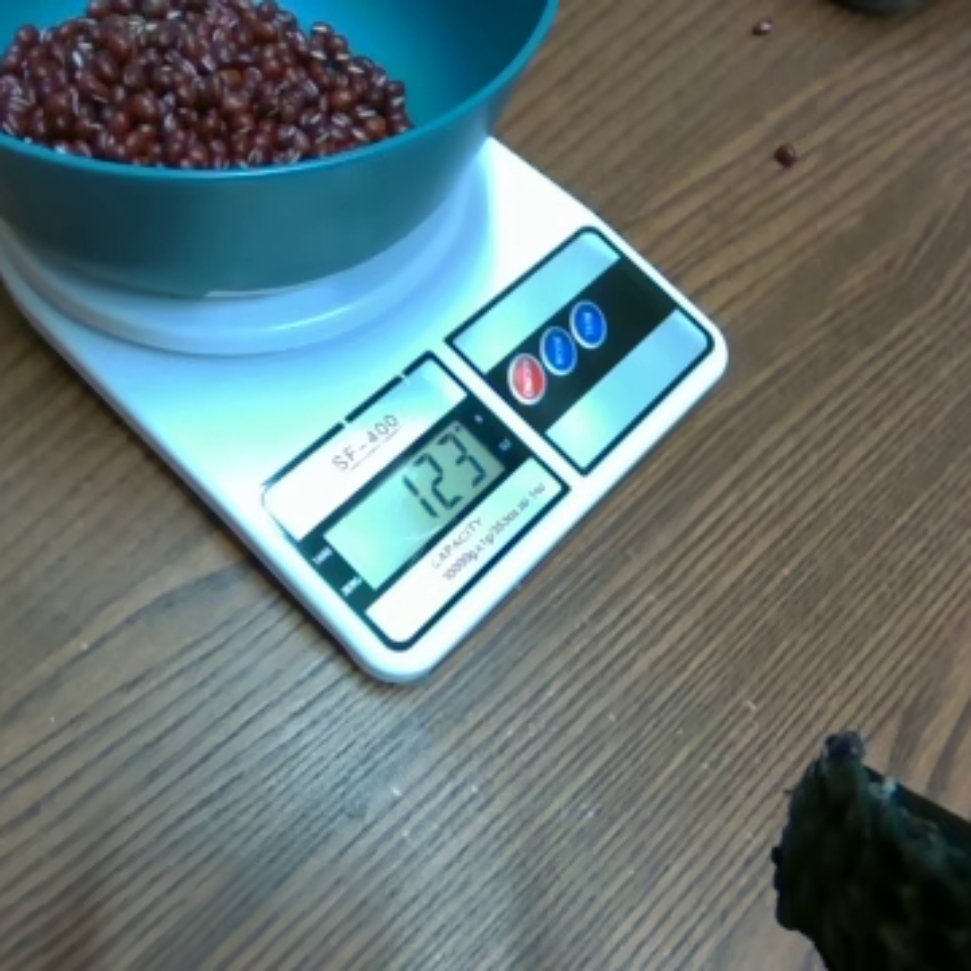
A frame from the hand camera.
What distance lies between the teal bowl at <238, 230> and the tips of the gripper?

13 centimetres

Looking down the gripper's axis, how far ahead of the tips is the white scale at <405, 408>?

16 centimetres

